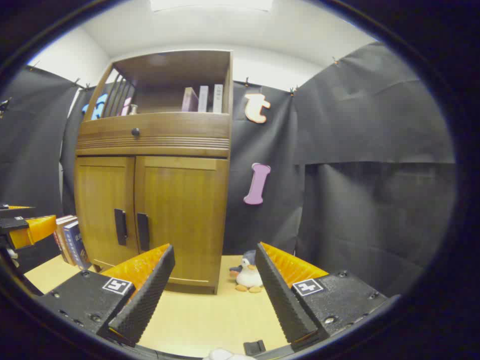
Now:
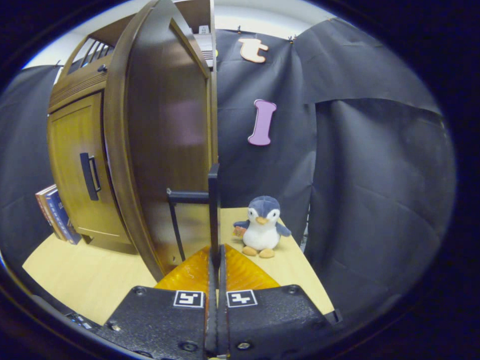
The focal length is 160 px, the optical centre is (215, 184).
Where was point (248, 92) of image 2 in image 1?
[248, 154]
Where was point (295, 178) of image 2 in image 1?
[282, 230]
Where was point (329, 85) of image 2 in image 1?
[318, 148]
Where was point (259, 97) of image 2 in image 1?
[257, 159]
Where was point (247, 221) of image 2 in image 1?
[240, 267]
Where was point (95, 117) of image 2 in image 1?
[127, 179]
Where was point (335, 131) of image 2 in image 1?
[319, 191]
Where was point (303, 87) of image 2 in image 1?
[296, 148]
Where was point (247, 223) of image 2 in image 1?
[240, 268]
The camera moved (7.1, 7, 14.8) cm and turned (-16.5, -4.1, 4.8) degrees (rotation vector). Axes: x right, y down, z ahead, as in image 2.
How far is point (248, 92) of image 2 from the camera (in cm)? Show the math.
Same point in image 1: (248, 154)
Lens distortion: too large to triangulate
Depth ≈ 76.0 cm
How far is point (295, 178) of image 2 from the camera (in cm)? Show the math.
Same point in image 1: (282, 230)
Lens distortion: too large to triangulate
Depth ≈ 92.8 cm
